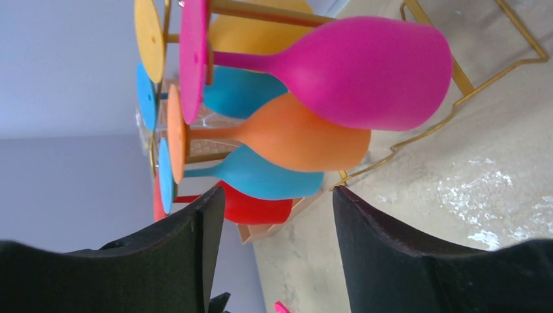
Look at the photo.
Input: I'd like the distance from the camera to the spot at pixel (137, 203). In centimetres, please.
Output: Roughly 87.6 centimetres from the viewpoint.
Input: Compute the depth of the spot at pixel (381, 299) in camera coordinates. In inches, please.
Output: Its depth is about 3.1 inches.
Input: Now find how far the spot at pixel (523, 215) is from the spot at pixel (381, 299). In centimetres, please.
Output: Approximately 33.3 centimetres.
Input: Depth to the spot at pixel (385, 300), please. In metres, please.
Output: Looks like 0.075 metres.
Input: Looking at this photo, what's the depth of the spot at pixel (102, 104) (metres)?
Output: Somewhere near 0.697 metres.
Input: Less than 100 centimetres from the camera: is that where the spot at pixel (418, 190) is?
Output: yes
